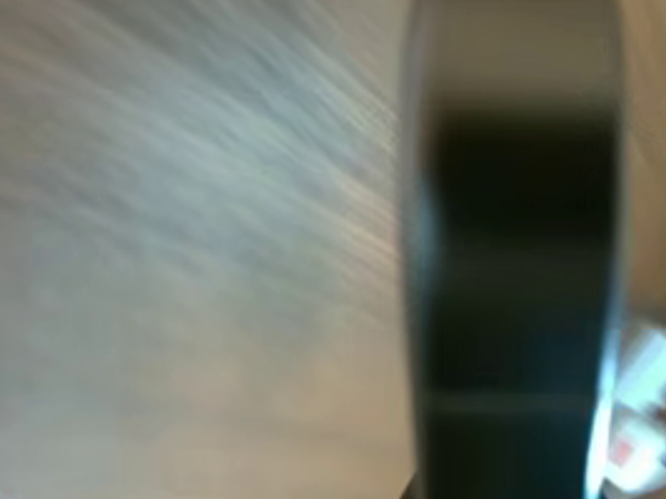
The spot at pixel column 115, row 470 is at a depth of 0.29 m.
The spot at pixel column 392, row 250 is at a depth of 0.30 m.
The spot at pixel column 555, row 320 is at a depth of 0.05 m.
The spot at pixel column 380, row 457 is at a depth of 0.40 m.
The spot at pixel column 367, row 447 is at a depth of 0.39 m.
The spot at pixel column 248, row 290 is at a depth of 0.27 m.
